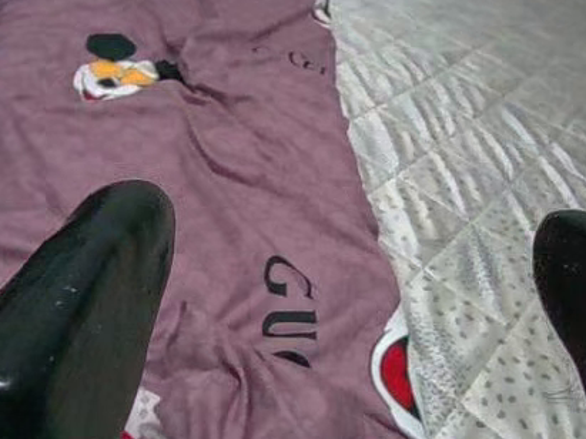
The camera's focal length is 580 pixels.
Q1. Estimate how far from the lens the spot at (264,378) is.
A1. The z-distance from the camera to the spot at (264,378) is 369 millimeters.

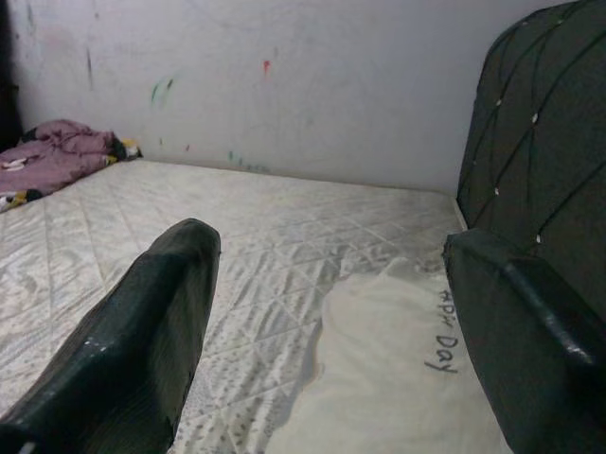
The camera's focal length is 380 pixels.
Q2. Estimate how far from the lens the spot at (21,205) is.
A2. The z-distance from the camera to the spot at (21,205) is 1140 millimeters.

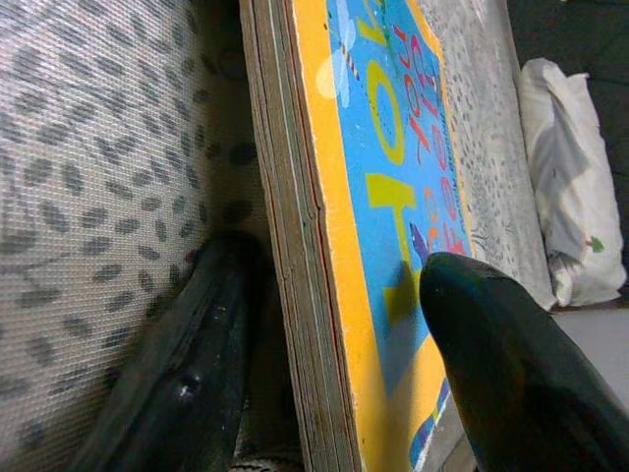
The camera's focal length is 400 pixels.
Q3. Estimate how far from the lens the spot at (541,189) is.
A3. The z-distance from the camera to the spot at (541,189) is 936 millimeters.

